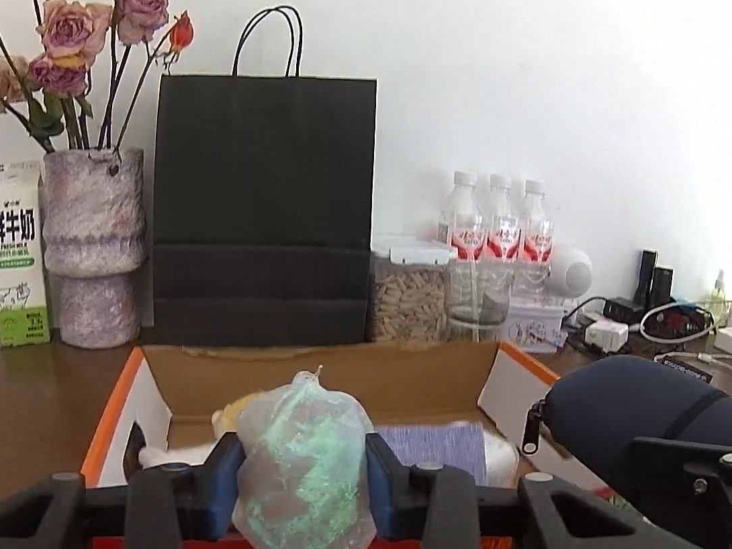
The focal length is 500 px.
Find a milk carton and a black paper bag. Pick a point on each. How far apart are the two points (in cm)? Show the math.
Milk carton: at (14, 228), depth ≈ 54.6 cm
Black paper bag: at (264, 167), depth ≈ 55.6 cm
Gap in the image plane ≈ 32.3 cm
Depth gap = 55.6 - 54.6 = 1.0 cm
Total distance = √(gap in the image plane² + depth gap²) = √(32.3² + 1.0²) = 32.3 cm
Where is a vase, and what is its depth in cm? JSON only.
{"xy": [97, 224], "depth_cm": 53.4}
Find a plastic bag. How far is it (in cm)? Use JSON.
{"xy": [301, 510], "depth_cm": 12.8}
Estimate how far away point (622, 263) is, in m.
0.776
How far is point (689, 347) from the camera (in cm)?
66.2
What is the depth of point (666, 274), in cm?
73.0
